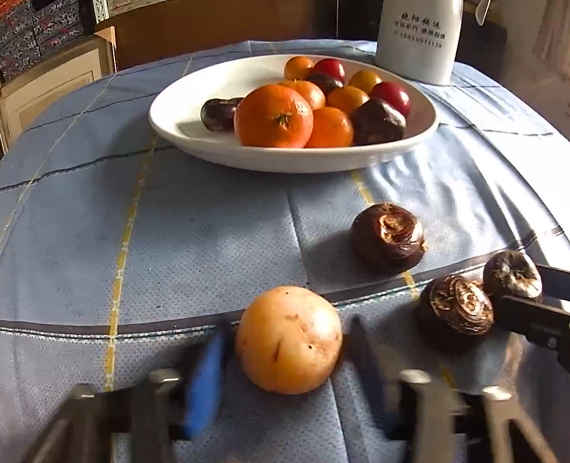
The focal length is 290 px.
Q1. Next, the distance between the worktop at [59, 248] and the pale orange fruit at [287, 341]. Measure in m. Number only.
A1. 0.176

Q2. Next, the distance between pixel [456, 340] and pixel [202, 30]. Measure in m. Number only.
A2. 1.192

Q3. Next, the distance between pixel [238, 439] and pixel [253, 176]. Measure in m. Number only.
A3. 0.162

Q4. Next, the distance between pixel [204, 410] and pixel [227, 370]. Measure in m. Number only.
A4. 0.043

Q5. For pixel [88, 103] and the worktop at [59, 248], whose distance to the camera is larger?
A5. pixel [88, 103]

